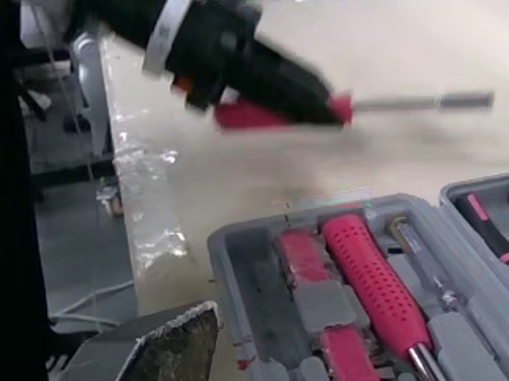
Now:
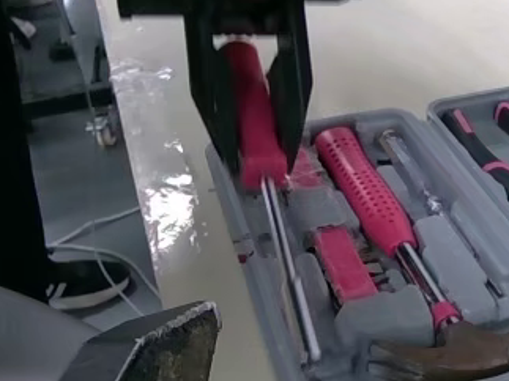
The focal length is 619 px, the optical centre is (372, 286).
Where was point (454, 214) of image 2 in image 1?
[472, 311]
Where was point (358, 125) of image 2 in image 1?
[367, 212]
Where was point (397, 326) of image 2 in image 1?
out of view
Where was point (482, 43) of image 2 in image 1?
[493, 122]
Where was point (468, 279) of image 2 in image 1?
out of view
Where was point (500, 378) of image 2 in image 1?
out of view
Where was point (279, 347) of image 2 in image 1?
out of view
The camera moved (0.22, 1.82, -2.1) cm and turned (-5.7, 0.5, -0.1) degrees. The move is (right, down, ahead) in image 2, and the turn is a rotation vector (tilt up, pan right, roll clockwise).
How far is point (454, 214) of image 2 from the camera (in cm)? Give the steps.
Match in image 1: (472, 311)
Lens distortion: small
Without the rotation = (472, 311) rotated by (5.7, -0.5, 0.1) degrees = (467, 250)
Disparity in y = 250 - 214 = 36 px
Pixels from centre = 250 - 286 = -36 px
Depth = (focal length × move down - pixels from centre × move ahead) / disparity = (619 × 1.82 - (-36) × (-2.1)) / 36 = (1126.58 - 75.6) / 36 = 1050.98 / 36 = 29.2 cm
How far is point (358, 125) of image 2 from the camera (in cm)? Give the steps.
Match in image 1: (367, 212)
Lens distortion: small
Without the rotation = (367, 212) rotated by (5.7, -0.5, 0.1) degrees = (362, 149)
Disparity in y = 149 - 125 = 24 px
Pixels from centre = 149 - 286 = -137 px
Depth = (focal length × move down - pixels from centre × move ahead) / disparity = (619 × 1.82 - (-137) × (-2.1)) / 24 = (1126.58 - 287.7) / 24 = 838.88 / 24 = 35.0 cm
